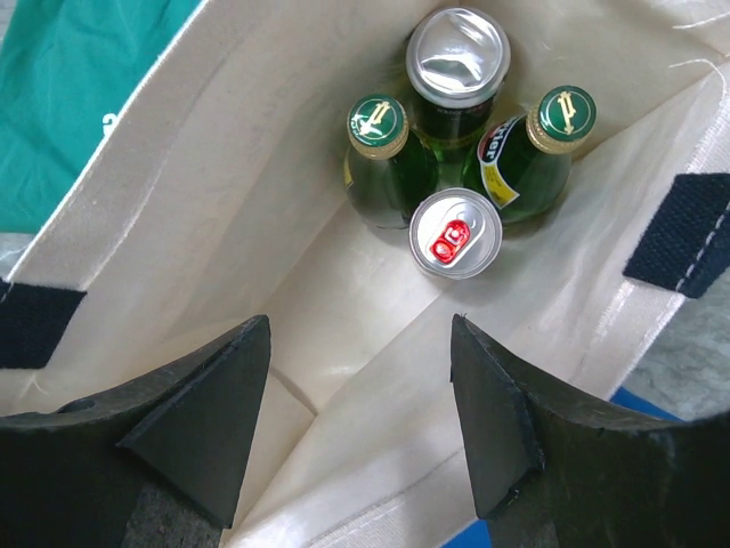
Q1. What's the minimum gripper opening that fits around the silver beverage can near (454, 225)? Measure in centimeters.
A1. Roughly 5.1 centimeters.

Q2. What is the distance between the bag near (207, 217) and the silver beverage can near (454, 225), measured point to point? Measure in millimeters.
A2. About 133 millimeters apart.

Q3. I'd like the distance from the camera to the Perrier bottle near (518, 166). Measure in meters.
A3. About 0.248 meters.

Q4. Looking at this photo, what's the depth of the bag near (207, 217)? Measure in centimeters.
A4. Somewhere near 23.0 centimeters.

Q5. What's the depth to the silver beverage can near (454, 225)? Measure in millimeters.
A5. Approximately 253 millimeters.

